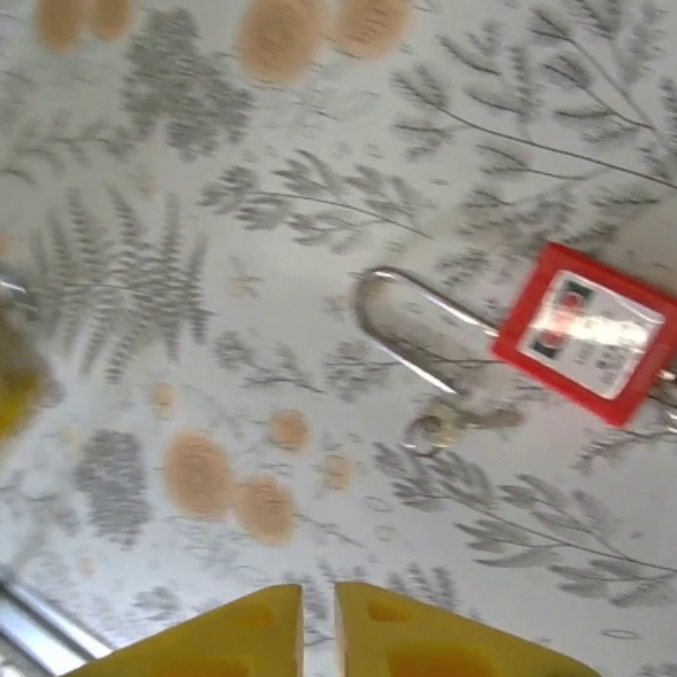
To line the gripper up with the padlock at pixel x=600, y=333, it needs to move 0.082 m right.
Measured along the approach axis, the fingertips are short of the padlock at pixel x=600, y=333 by 0.095 m.
